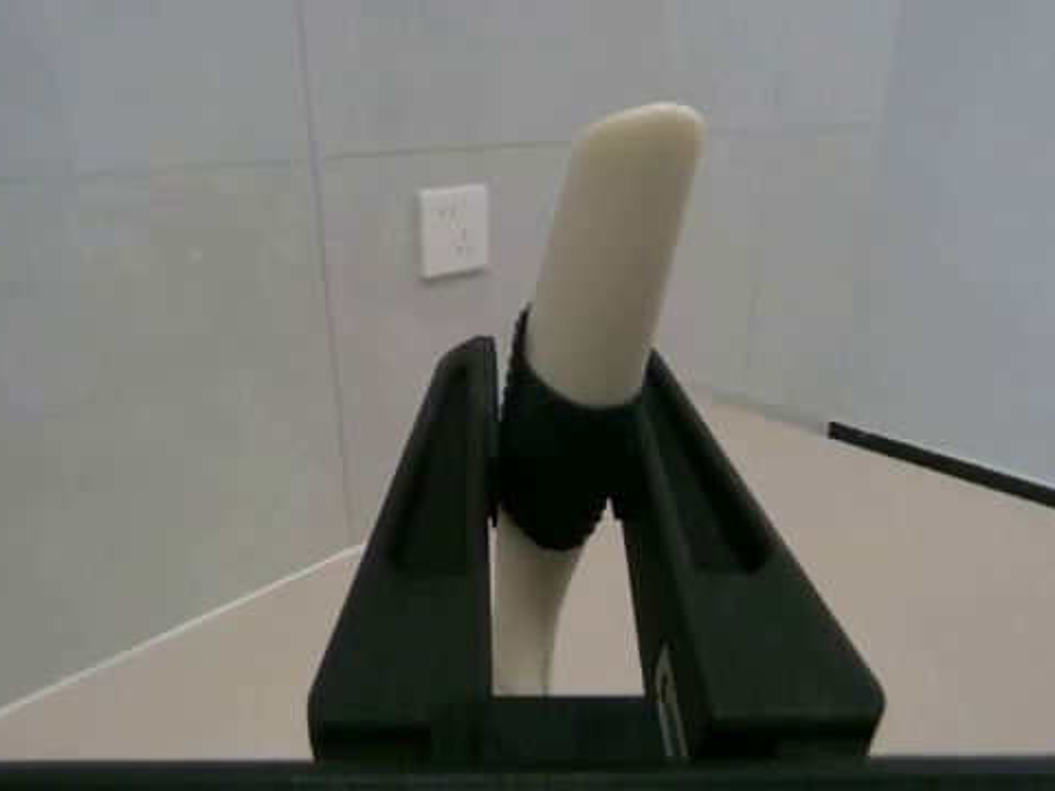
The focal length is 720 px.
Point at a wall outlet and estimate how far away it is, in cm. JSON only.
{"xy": [449, 207], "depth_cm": 73.3}
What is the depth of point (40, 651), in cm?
56.3
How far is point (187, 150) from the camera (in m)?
0.544
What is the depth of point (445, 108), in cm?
69.3
